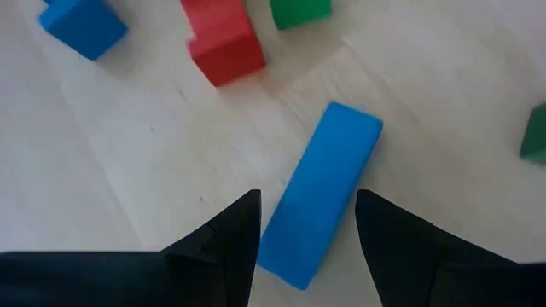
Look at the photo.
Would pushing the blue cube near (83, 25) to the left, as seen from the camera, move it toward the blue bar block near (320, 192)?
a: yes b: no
b
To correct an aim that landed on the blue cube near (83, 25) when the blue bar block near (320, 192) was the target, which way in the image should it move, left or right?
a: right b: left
a
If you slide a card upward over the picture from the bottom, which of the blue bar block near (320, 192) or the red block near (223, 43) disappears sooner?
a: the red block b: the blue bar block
b
